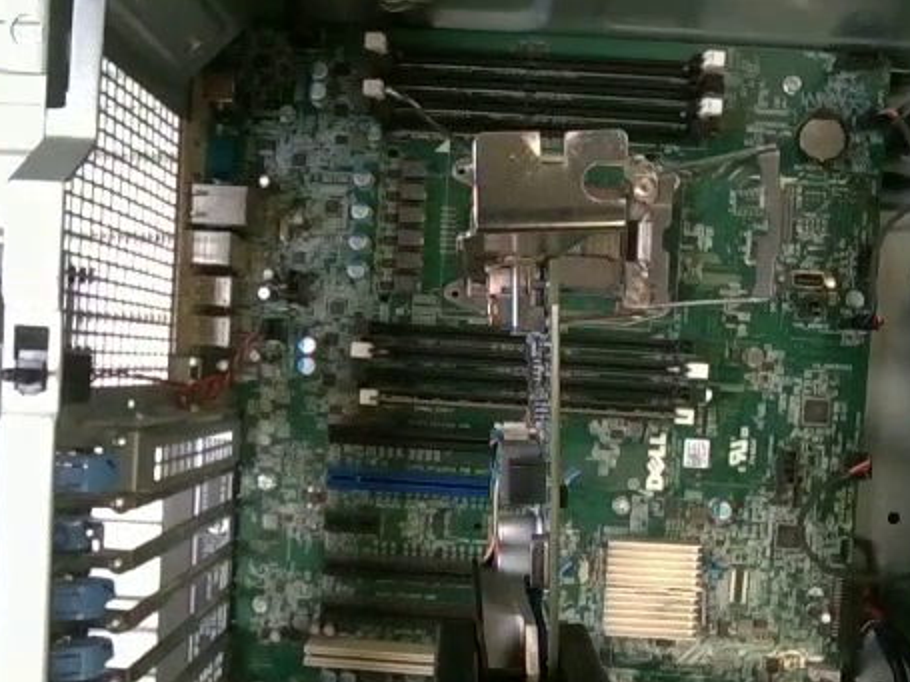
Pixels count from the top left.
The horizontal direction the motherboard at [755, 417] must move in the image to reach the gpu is left.
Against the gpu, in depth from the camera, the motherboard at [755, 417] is farther.
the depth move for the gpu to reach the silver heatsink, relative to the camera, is farther
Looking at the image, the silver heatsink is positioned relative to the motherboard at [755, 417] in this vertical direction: down.
